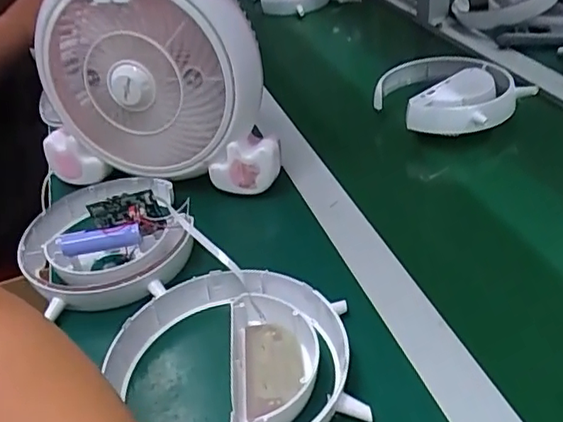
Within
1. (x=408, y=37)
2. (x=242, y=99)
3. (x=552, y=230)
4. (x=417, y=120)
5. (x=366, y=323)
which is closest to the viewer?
(x=366, y=323)

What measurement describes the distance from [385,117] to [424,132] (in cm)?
11.1

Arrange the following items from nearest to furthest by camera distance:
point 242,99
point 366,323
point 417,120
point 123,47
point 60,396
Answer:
point 60,396, point 366,323, point 242,99, point 123,47, point 417,120

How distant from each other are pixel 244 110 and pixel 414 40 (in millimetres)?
569

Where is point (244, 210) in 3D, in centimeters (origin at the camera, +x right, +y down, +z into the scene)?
(-3.8, 0.0, 58.1)

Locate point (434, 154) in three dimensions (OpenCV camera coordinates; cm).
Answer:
(17.6, -6.5, 65.1)

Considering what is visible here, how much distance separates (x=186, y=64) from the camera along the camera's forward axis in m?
0.49

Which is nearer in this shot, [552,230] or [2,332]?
[2,332]

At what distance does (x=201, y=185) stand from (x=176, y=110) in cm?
9.2

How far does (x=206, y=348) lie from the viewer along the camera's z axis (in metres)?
0.43

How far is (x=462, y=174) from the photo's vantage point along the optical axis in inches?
25.61

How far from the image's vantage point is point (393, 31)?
1.06 metres

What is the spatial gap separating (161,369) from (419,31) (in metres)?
0.73

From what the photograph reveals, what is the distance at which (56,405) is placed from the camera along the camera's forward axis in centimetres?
26.1

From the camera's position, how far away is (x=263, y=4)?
982 millimetres

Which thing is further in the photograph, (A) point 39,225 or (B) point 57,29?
(B) point 57,29

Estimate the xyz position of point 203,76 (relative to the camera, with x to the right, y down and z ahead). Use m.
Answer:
(-0.072, -0.124, 0.522)

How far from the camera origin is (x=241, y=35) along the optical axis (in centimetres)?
40.8

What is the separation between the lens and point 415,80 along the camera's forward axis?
0.70 metres

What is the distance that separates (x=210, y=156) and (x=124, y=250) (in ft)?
0.41

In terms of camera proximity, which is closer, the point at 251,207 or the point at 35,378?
the point at 35,378

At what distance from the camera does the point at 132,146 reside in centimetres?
60.1

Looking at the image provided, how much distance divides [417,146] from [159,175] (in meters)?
0.29
